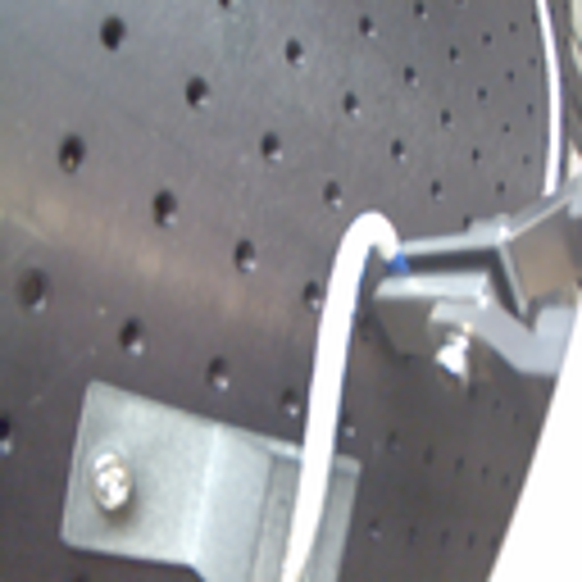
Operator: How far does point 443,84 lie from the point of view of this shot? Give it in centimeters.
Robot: 18.2 centimeters, roughly.
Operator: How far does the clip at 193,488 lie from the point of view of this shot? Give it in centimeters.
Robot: 11.4 centimeters, roughly.
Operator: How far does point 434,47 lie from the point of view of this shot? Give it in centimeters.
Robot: 17.9 centimeters, roughly.
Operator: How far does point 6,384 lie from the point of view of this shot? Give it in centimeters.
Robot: 8.9 centimeters, roughly.
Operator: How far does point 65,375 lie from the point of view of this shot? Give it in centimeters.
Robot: 9.7 centimeters, roughly.
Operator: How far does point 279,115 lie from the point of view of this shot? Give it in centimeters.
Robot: 13.2 centimeters, roughly.
